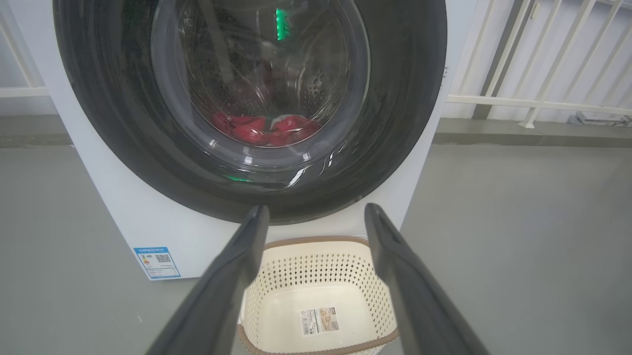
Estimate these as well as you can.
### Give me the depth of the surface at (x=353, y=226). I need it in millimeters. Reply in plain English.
The range from the camera to the surface at (x=353, y=226) is 511mm.

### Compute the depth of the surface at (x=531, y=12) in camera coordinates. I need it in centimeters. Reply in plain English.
The camera sees the surface at (x=531, y=12) at a depth of 104.5cm.

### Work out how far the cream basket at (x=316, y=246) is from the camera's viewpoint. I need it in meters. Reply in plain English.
The camera is separated from the cream basket at (x=316, y=246) by 0.523m.

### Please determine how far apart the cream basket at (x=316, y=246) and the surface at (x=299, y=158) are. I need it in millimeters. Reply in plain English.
The distance from the cream basket at (x=316, y=246) to the surface at (x=299, y=158) is 206mm.

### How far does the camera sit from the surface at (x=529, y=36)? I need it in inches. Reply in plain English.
The camera is separated from the surface at (x=529, y=36) by 43.6in.

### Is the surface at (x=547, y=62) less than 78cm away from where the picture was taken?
no

